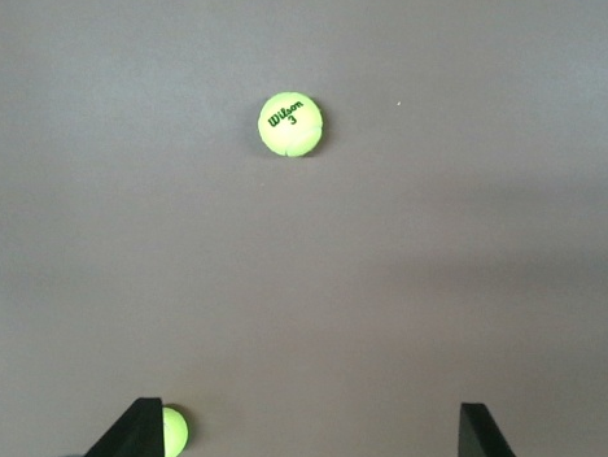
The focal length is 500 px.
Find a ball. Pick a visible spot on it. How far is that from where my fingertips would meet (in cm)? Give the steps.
Where the fingertips would meet: at (312, 430), depth ≈ 16.4 cm
Ball: at (289, 117), depth ≈ 52.0 cm
Ahead = object depth − fingertip depth = 52.0 − 16.4 = 35.6 cm
Right of the fingertips ≈ -4.5 cm
Down from the fingertips ≈ -18.9 cm
Straight-line distance = √(ahead² + right² + down²) = √(35.6² + (-4.5)² + (-18.9)²) = 40.6 cm
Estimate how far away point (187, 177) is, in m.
0.60
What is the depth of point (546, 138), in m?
0.58
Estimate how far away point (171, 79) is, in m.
0.57
